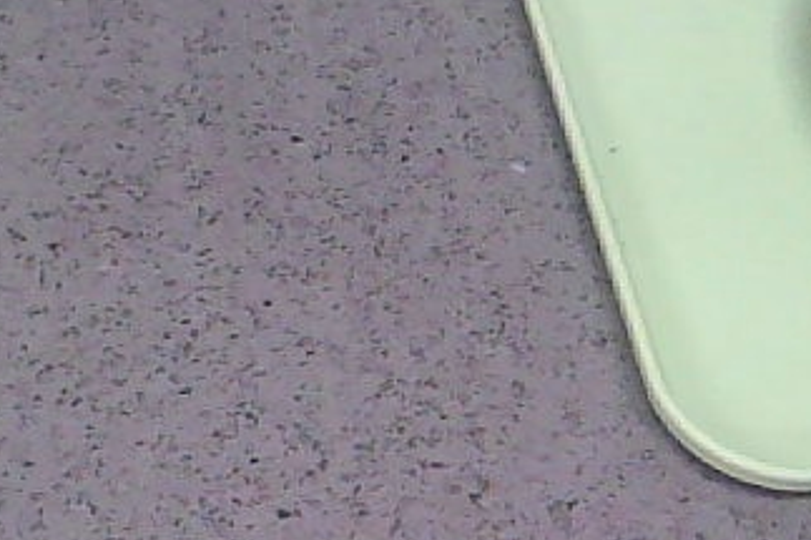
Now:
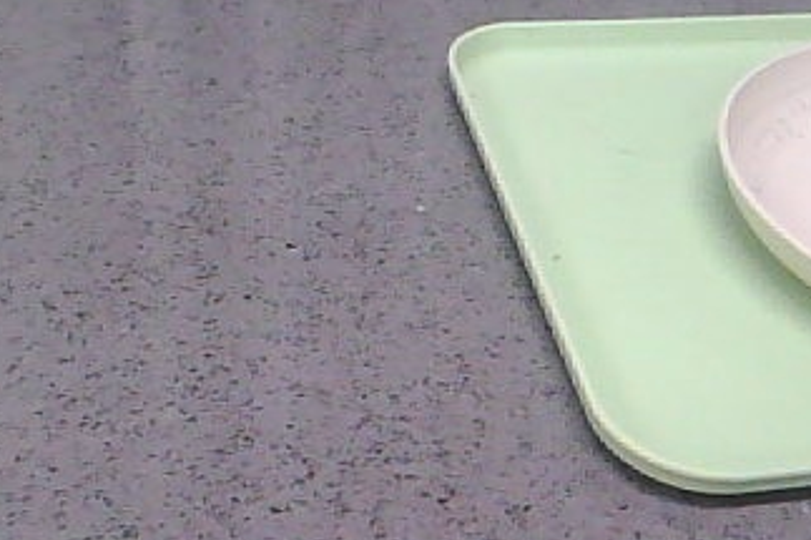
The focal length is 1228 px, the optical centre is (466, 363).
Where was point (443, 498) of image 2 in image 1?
[475, 493]
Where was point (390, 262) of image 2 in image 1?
[415, 159]
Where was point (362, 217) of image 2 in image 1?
[381, 93]
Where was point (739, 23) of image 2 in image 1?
out of view
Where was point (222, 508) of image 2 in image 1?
[221, 513]
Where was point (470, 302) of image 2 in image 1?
[509, 215]
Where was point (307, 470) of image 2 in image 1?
[319, 458]
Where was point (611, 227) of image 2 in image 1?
[679, 101]
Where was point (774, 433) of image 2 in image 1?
out of view
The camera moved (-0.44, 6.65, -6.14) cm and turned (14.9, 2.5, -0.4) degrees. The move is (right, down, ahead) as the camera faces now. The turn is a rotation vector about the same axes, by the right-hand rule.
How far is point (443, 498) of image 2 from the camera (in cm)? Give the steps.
Same point in image 1: (475, 493)
Lens distortion: small
With the camera's turn undone = (475, 493) rotated by (-14.9, -2.5, 0.4) degrees = (418, 833)
Parallax in y = 833 - 498 = 335 px
Pixels from centre = 833 - 363 = 470 px
Depth = (focal length * move down - pixels from centre * move ahead) / parallax = (1228 * 6.65 - 470 * (-6.14)) / 335 = (8166.2 - (-2885.8)) / 335 = 11052 / 335 = 33.0 cm
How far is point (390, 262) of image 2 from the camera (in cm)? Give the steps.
Same point in image 1: (415, 159)
Lens distortion: small
With the camera's turn undone = (415, 159) rotated by (-14.9, -2.5, 0.4) degrees = (362, 480)
Parallax in y = 480 - 262 = 218 px
Pixels from centre = 480 - 363 = 117 px
Depth = (focal length * move down - pixels from centre * move ahead) / parallax = (1228 * 6.65 - 117 * (-6.14)) / 218 = (8166.2 - (-718.38)) / 218 = 8884.58 / 218 = 40.8 cm
